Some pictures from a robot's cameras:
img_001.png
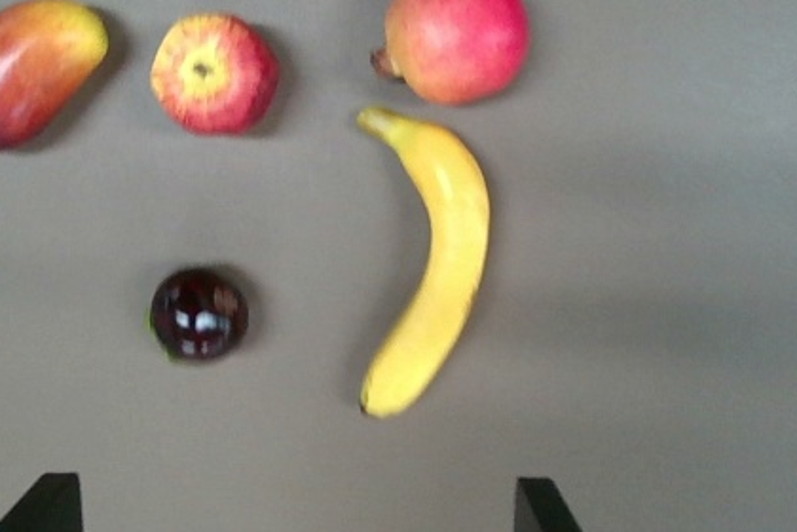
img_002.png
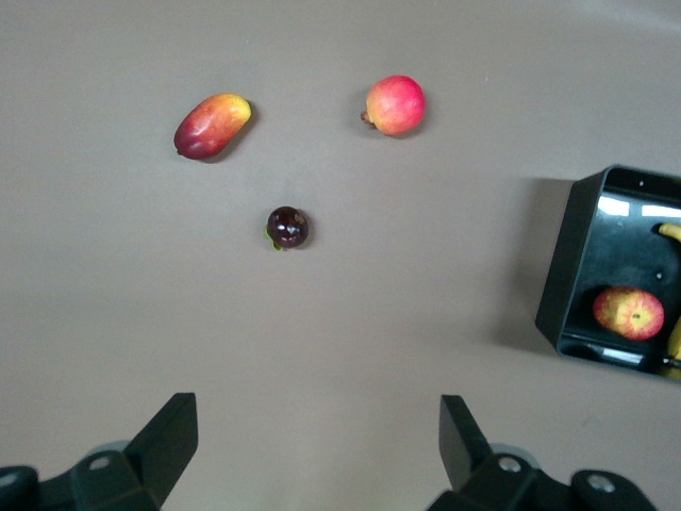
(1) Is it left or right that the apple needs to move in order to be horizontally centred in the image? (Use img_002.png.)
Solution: left
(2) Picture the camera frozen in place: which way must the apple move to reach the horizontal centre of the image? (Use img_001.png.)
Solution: right
